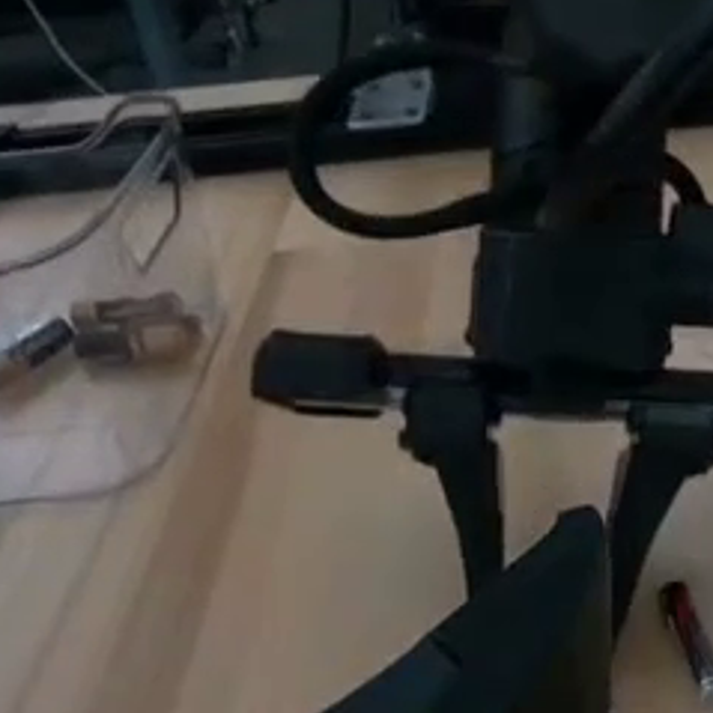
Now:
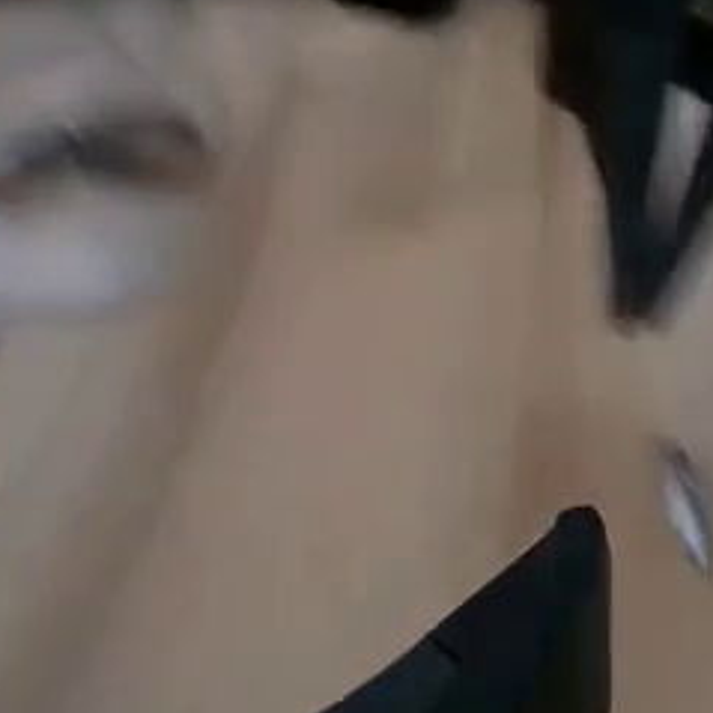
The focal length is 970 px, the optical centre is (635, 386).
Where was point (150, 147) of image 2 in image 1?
[148, 336]
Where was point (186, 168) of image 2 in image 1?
[183, 351]
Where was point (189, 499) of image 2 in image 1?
[201, 672]
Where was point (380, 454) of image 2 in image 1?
[387, 611]
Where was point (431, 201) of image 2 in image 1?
hidden
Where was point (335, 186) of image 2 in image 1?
hidden
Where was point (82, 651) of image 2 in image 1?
out of view
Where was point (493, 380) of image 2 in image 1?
hidden
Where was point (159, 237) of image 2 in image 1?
[158, 420]
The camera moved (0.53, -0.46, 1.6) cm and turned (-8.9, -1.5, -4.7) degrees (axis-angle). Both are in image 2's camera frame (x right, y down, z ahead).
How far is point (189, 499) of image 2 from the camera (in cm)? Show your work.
In image 1: (201, 672)
Lens distortion: small
With the camera's turn undone = (201, 672) rotated by (8.9, 1.5, 4.7) degrees = (228, 479)
Shift in x = 228 − 189 = 39 px
Pixels from centre = 228 − 635 = -407 px
Depth = (focal length × move right − pixels from centre × move ahead) / shift = (970 × 0.53 − (-407) × 1.6) / 39 = (514.1 − (-651.2)) / 39 = 1165.3 / 39 = 29.9 cm
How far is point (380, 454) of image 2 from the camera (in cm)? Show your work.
In image 1: (387, 611)
Lens distortion: small
With the camera's turn undone = (387, 611) rotated by (8.9, 1.5, 4.7) degrees = (408, 437)
Shift in x = 408 − 380 = 28 px
Pixels from centre = 408 − 635 = -227 px
Depth = (focal length × move right − pixels from centre × move ahead) / shift = (970 × 0.53 − (-227) × 1.6) / 28 = (514.1 − (-363.2)) / 28 = 877.3 / 28 = 31.3 cm
